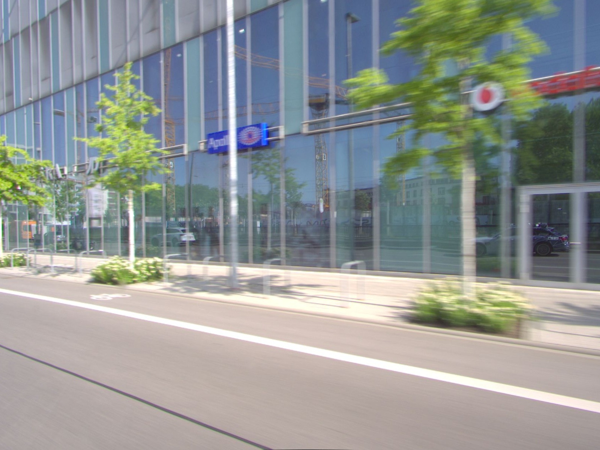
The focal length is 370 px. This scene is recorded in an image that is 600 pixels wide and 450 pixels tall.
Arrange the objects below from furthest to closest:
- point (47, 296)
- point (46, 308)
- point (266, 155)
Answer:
point (266, 155)
point (47, 296)
point (46, 308)

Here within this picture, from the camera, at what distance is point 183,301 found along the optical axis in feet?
27.0

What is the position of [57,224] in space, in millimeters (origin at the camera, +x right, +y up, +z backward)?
(-14425, 17, -22156)

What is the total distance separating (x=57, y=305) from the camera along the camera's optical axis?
770 cm

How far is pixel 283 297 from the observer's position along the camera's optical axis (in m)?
8.44

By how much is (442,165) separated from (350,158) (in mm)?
8895

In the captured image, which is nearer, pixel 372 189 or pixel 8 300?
pixel 8 300

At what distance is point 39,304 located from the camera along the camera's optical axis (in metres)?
7.86

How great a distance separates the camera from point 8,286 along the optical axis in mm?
10560

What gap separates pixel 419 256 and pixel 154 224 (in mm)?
13363

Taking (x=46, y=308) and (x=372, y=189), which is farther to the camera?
(x=372, y=189)

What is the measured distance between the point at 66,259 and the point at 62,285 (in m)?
9.73

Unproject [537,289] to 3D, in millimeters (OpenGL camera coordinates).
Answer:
(5667, -1487, -8665)

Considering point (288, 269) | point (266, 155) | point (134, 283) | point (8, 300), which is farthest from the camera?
point (266, 155)

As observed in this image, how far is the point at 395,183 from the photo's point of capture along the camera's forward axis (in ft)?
24.4

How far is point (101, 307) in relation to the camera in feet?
24.7

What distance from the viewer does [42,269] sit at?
1530cm

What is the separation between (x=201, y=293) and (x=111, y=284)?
136 inches

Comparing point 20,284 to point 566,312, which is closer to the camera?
point 566,312

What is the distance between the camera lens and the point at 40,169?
60.4ft

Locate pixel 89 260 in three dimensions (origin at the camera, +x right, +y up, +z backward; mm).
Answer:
(-10279, -1677, -18111)

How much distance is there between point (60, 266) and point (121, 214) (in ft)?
12.2

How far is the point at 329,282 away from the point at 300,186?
8480 mm
